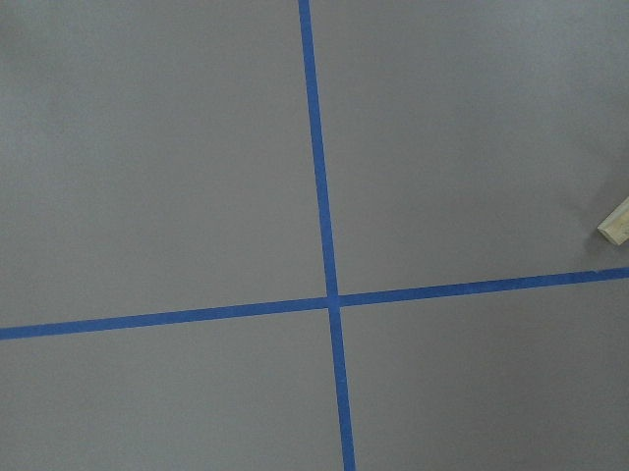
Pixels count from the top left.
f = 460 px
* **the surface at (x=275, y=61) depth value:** 0.418 m
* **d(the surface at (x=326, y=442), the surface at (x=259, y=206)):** 0.215 m
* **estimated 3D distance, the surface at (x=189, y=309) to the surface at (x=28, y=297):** 0.145 m
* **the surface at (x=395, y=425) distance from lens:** 0.398 m
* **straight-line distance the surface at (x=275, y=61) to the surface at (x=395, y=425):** 0.344 m
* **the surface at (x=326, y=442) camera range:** 0.398 m
